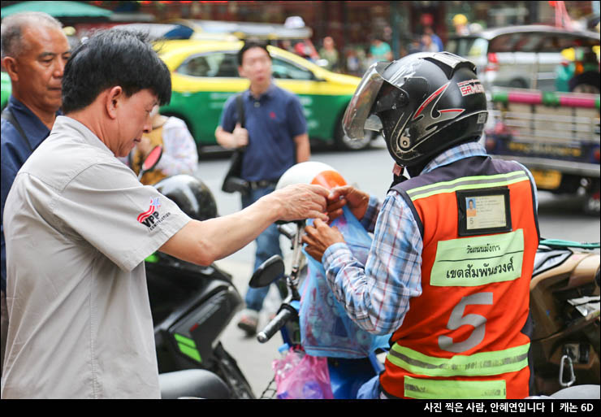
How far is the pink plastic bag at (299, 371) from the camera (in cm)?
264.8
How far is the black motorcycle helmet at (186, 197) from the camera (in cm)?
339.8
